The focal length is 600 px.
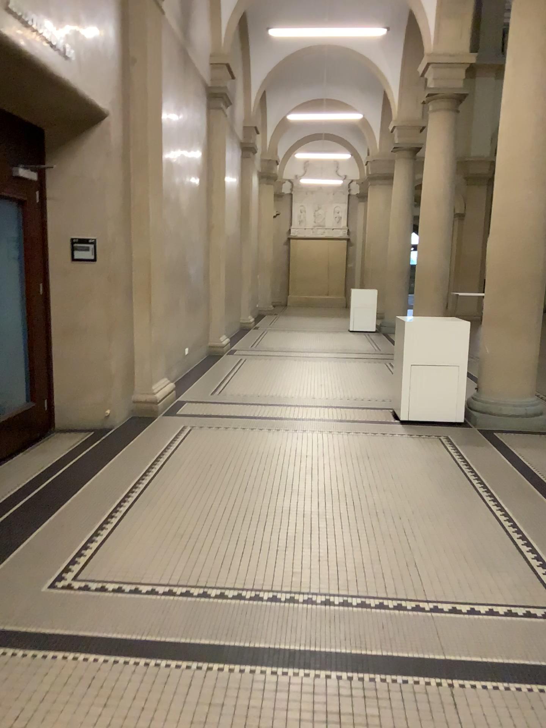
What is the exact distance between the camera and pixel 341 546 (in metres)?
3.23

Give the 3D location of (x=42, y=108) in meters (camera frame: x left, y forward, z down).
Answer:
(1.71, 4.45, -1.87)

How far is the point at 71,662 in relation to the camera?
2.27 meters

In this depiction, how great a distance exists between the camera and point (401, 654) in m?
2.34

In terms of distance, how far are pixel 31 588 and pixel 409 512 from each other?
2.15 meters

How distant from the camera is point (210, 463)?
4523mm

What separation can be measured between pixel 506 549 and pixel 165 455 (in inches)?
101

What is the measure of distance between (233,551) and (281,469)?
52.4 inches

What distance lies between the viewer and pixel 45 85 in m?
4.07

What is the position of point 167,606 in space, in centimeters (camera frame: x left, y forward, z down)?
(46, 263, 106)

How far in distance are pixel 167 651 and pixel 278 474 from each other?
6.71 feet

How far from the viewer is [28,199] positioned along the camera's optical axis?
188 inches

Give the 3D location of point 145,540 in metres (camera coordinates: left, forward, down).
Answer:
(0.70, 3.26, 0.96)

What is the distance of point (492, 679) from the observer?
87.4 inches

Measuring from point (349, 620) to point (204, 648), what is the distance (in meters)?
0.62

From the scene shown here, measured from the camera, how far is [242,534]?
3.35 meters

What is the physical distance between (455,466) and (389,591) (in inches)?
76.5

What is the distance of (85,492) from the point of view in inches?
155
